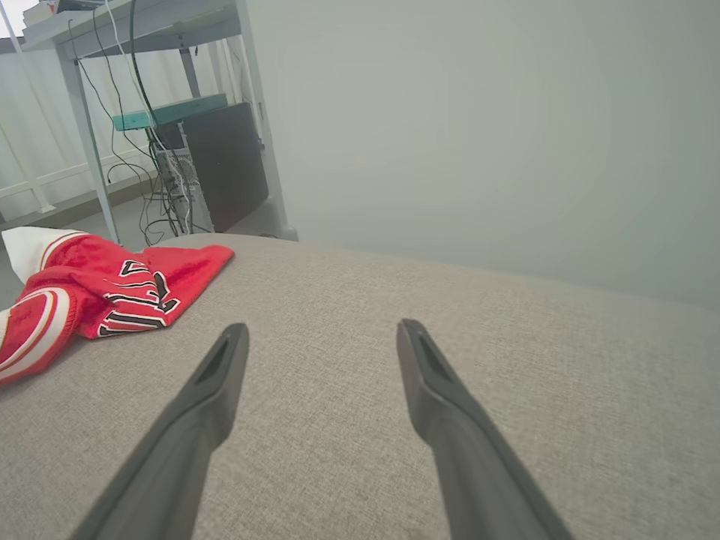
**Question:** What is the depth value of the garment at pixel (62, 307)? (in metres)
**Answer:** Around 0.279 metres.

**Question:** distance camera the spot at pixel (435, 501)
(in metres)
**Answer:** Close to 0.169 metres.

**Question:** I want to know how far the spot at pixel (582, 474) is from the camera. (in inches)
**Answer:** That's 6.9 inches.

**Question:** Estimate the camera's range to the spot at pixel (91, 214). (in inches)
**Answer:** Depth: 57.5 inches.

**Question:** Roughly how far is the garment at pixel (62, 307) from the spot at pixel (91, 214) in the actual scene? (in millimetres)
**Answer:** About 1518 millimetres, straight-line.

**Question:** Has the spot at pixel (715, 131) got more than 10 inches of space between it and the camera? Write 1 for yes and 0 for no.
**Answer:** 1

